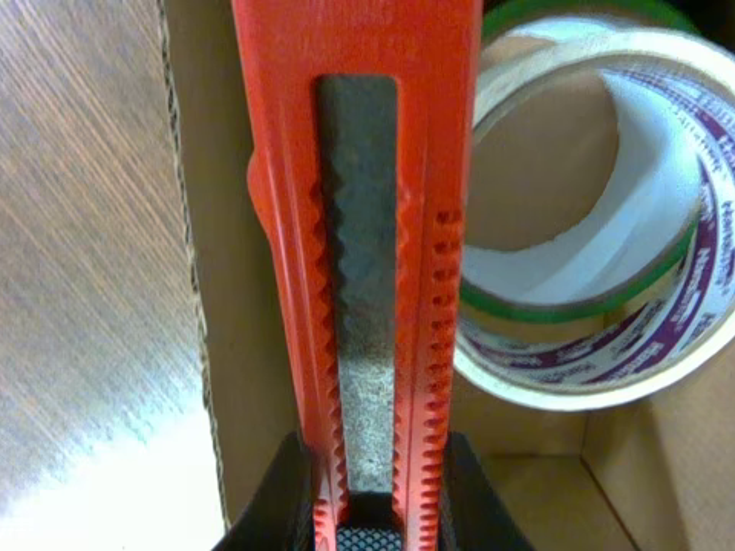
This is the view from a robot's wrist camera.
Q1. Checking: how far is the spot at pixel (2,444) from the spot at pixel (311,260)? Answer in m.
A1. My estimate is 0.24 meters.

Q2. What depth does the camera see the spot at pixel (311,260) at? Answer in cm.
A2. 6 centimeters from the camera.

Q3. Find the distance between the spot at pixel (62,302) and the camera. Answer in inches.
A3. The depth is 8 inches.

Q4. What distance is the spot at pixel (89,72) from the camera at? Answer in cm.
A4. 17 centimeters or so.

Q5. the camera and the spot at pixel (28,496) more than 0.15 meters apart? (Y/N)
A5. Y

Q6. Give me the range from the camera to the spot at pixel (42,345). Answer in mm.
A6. Somewhere near 205 millimeters.

